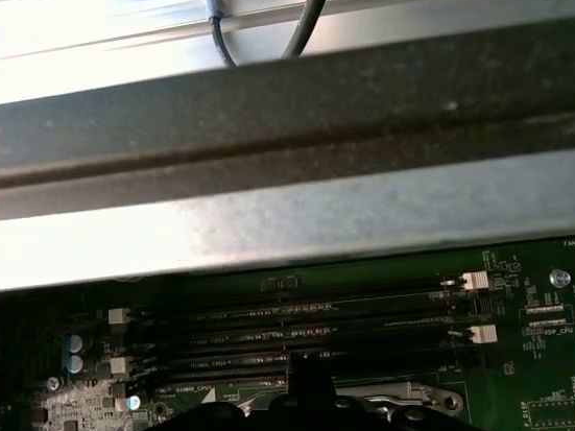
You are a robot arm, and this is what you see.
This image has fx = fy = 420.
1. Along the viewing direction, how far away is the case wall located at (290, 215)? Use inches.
1.5 in.
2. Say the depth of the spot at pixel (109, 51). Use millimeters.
243 mm.
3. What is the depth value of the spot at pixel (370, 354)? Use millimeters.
176 mm.
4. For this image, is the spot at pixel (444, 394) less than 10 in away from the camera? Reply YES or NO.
YES.
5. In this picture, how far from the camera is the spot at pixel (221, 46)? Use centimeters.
23.6 cm.
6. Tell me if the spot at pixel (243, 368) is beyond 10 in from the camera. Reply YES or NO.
NO.
